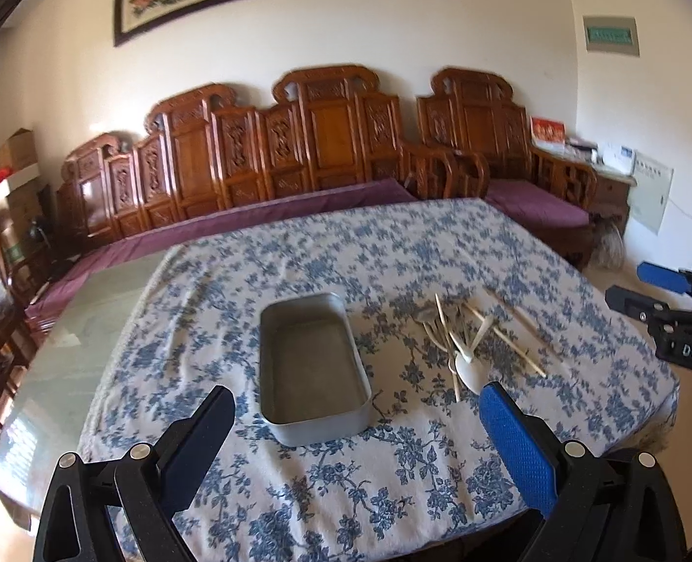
(1) From the viewpoint of this shot, is the blue floral tablecloth at (337, 498) under 20 inches away? Write 1 for yes and 0 for no.
Solution: 1
(2) nearer the camera? the empty metal tin at (314, 368) or pixel (308, 463)
Answer in a sentence.
Solution: Of the empty metal tin at (314, 368) and pixel (308, 463), the lower depth value goes to pixel (308, 463).
(3) Range to pixel (344, 549) in inches? Answer in a sentence.
Solution: In this image, the depth of pixel (344, 549) is roughly 7.9 inches.
(4) Work out how far pixel (341, 231) is from the camera's viewpoint. (in inches) Answer in a sentence.
Solution: Relative to the camera, pixel (341, 231) sits at a depth of 30.0 inches.
(5) Quick one: depth of pixel (229, 513) in inches? Answer in a sentence.
Solution: Seen from the camera, pixel (229, 513) lies at a depth of 9.2 inches.
(6) Distance from the blue floral tablecloth at (337, 498) to the empty metal tin at (314, 368) in inches? Answer in a sentence.
Solution: A straight line from the empty metal tin at (314, 368) to the blue floral tablecloth at (337, 498) would be 7.3 inches long.
